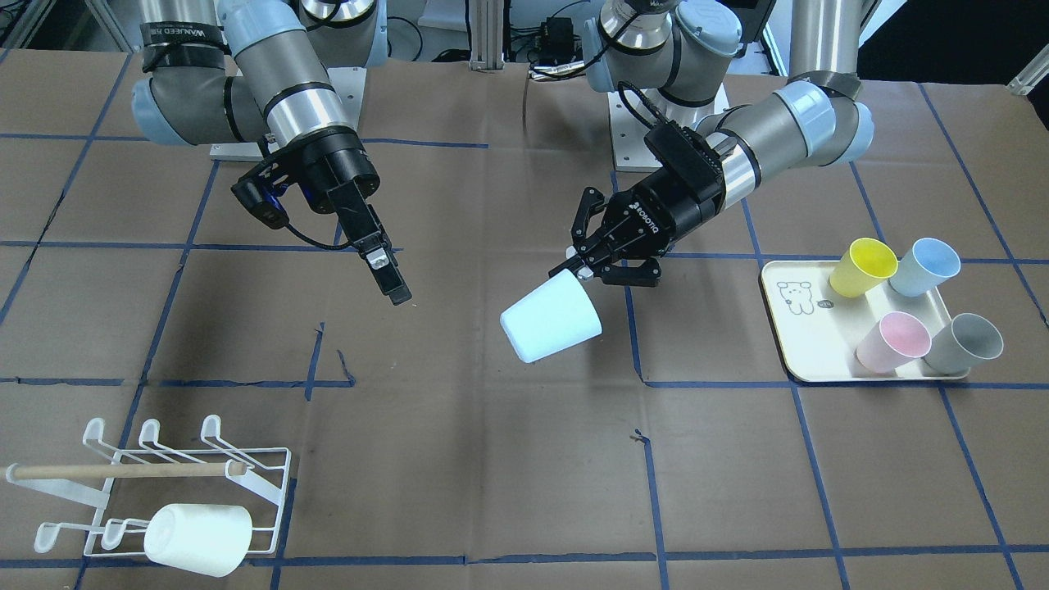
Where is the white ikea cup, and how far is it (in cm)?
(212, 540), 60.8 cm
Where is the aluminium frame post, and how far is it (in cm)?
(487, 15), 109.0 cm
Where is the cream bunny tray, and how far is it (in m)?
(820, 332), 0.919 m
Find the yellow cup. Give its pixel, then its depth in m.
(867, 261), 0.944 m
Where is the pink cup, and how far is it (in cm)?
(898, 338), 88.1 cm
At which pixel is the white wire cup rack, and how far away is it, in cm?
(124, 492), 74.9 cm
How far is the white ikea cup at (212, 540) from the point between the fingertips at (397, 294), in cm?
33.4
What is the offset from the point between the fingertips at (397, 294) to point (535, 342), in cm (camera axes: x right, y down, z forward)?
13.8, 4.6, -1.9
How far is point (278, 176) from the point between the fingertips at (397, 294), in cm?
16.7
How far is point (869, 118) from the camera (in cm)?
69.4
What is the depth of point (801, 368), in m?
0.886
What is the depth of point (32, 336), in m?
0.860
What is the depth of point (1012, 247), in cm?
103.4
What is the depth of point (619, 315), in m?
0.931
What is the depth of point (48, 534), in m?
0.582
